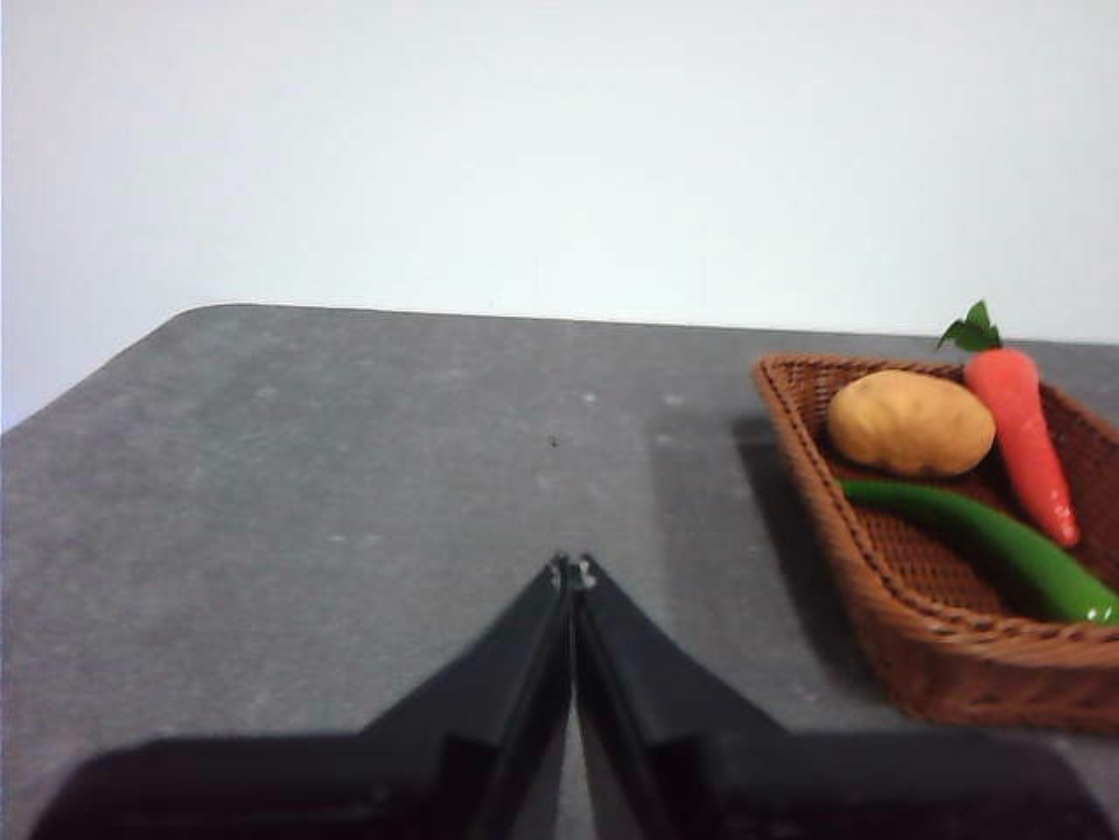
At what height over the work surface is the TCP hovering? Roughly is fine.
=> The tips are 153 millimeters up.
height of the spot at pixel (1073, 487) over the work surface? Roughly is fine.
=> It's 32 millimeters up.
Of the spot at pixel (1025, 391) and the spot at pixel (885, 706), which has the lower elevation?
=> It's the spot at pixel (885, 706).
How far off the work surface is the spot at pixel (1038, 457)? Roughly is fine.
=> It's 45 millimeters up.
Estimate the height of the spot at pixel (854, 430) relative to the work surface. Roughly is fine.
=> Its height is 41 millimeters.
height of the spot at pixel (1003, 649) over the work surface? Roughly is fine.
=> Its height is 61 millimeters.
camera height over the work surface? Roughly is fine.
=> It's 233 millimeters up.
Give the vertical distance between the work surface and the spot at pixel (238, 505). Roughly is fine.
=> Its height is 0 millimeters.
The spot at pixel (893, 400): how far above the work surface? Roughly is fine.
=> Its height is 62 millimeters.
